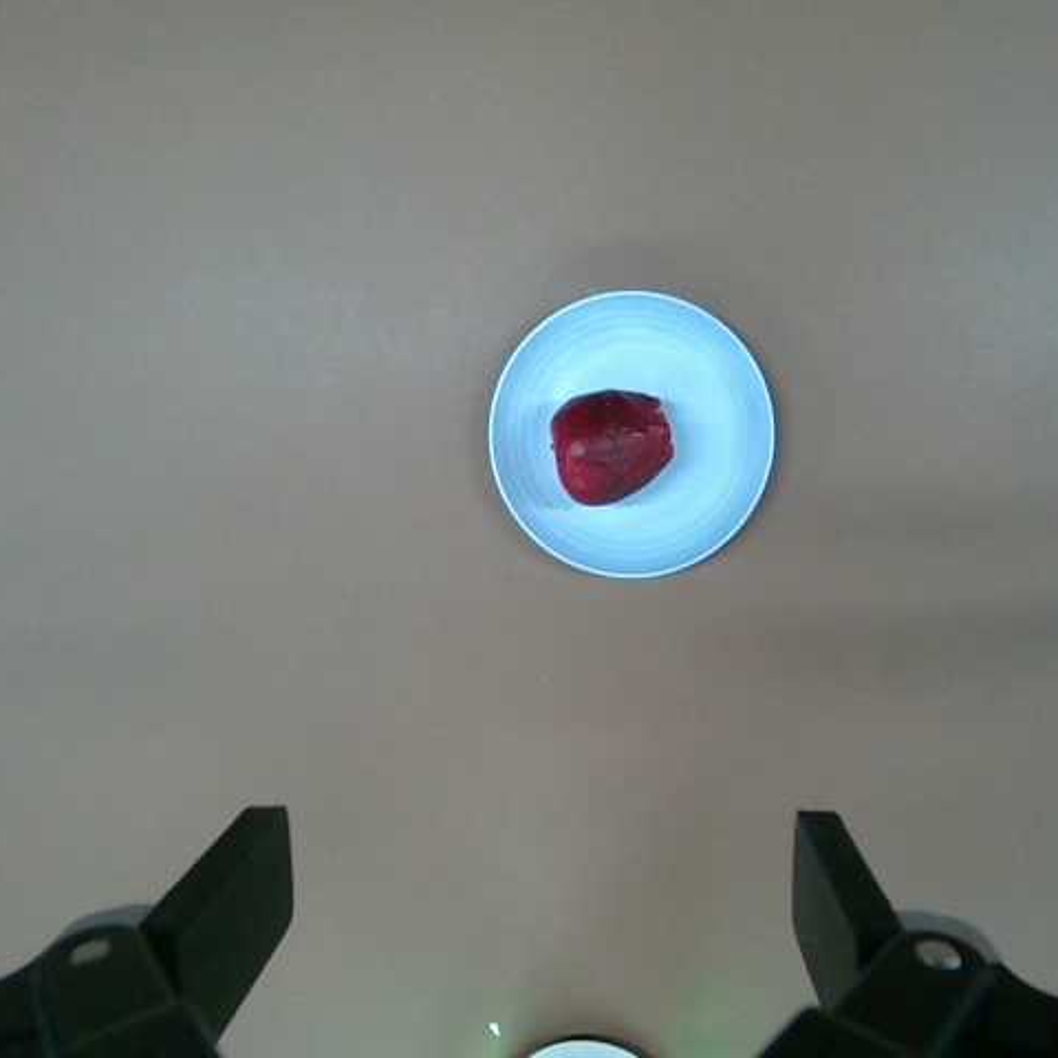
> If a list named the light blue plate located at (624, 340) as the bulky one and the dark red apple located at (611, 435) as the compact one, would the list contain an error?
No
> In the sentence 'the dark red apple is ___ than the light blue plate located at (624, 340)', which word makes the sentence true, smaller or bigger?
Smaller
